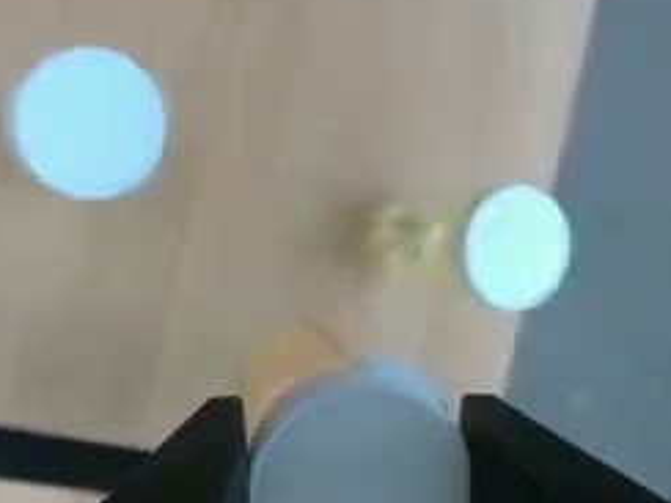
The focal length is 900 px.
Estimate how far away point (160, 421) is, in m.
0.228
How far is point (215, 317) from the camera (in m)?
0.231
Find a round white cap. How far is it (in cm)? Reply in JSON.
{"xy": [518, 226], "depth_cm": 18.9}
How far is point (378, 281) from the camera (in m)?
0.246
